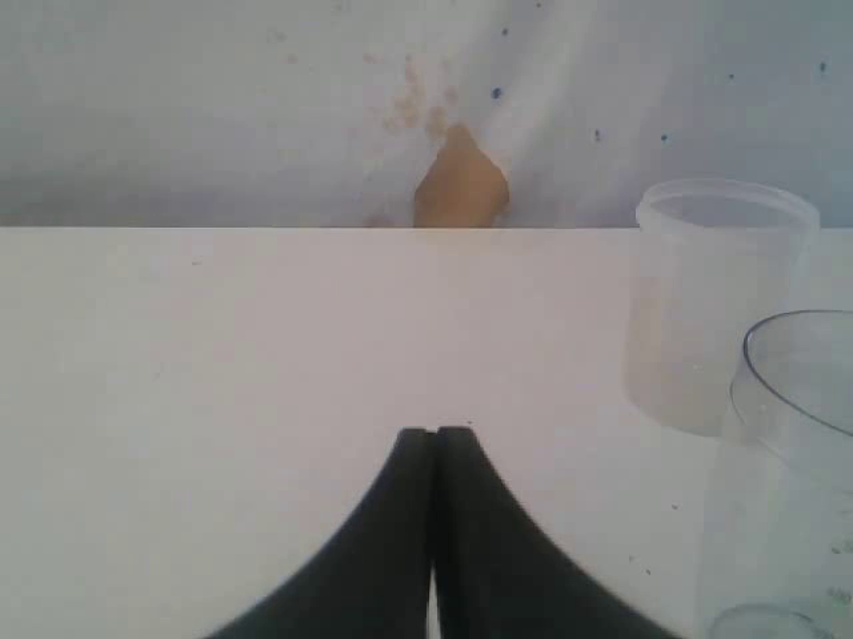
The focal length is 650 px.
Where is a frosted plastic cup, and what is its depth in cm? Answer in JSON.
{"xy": [721, 242], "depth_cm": 35.1}
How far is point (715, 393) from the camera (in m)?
0.401
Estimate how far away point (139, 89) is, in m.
0.637
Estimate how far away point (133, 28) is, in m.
0.601
